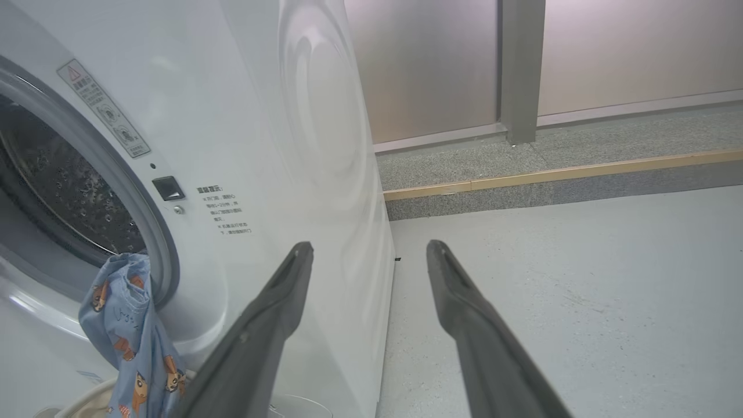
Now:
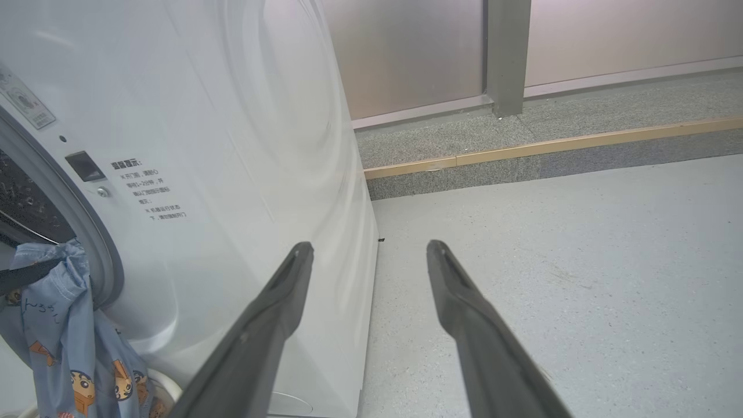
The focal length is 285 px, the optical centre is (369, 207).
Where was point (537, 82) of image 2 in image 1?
[549, 112]
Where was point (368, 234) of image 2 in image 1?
[386, 253]
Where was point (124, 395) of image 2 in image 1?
[171, 388]
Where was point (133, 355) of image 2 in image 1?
[176, 355]
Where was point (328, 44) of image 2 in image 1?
[356, 81]
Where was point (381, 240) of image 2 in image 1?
[397, 259]
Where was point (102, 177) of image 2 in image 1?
[181, 198]
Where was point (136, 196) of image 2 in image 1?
[212, 214]
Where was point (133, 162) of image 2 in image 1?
[216, 188]
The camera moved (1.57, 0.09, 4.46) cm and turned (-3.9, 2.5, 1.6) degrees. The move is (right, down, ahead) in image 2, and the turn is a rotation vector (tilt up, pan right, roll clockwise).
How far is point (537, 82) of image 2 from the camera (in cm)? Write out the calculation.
In image 1: (549, 112)
Lens distortion: small
With the camera's turn undone = (549, 112) rotated by (3.9, -2.5, -1.6) degrees = (533, 88)
Disparity in y = 88 - 82 = 6 px, too small to triangulate
Depth ≈ 103.7 cm
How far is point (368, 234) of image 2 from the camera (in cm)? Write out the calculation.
In image 1: (386, 253)
Lens distortion: small
With the camera's turn undone = (386, 253) rotated by (3.9, -2.5, -1.6) degrees = (374, 233)
Disparity in x = 374 - 368 = 6 px, too small to triangulate
Depth ≈ 66.8 cm
